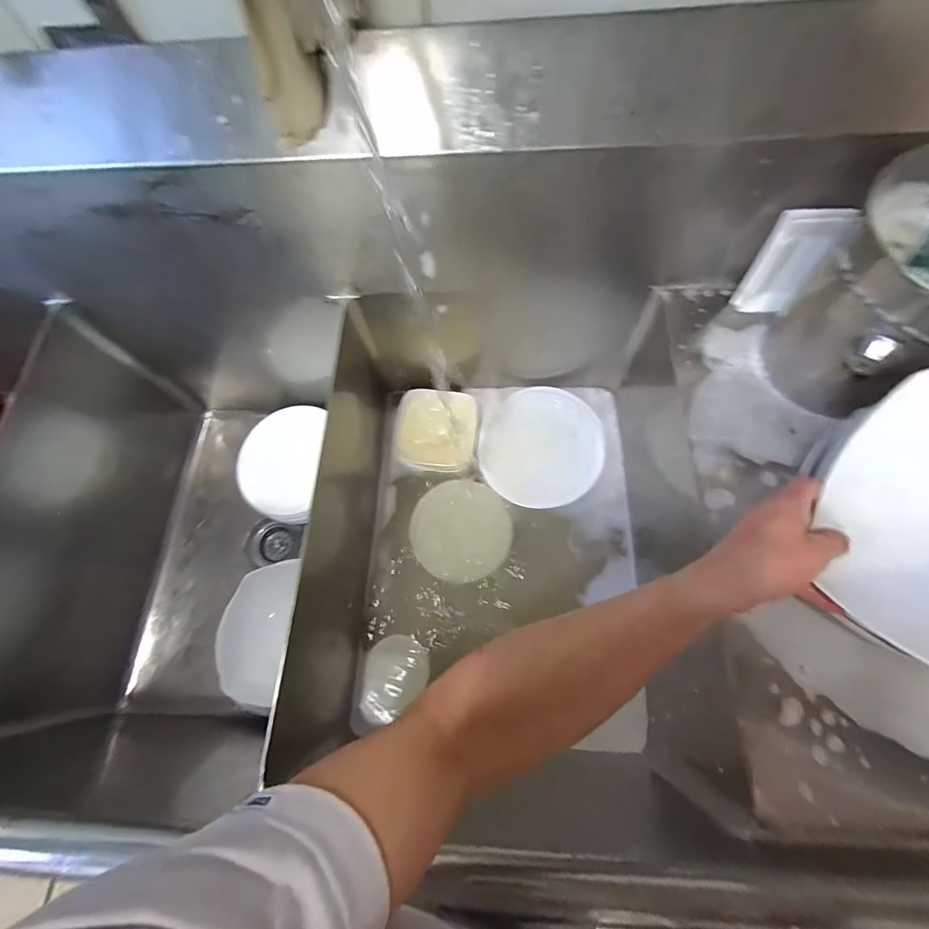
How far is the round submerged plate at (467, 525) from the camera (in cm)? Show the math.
Edges: (461, 478), (461, 584)
Actual size ≈ 19.2 cm
Apparent size = 584 − 478 = 106 px
Focal length ≈ 410 px
Depth = focal length × actual size ÷ apparent size = 410 × 19.2 ÷ 106 = 74.3 cm
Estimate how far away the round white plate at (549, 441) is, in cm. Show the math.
Edges: (477, 449), (605, 449)
Actual size ≈ 23.9 cm
Apparent size = 605 − 477 = 128 px
Depth = focal length × actual size ÷ apparent size = 410 × 23.9 ÷ 128 = 76.6 cm
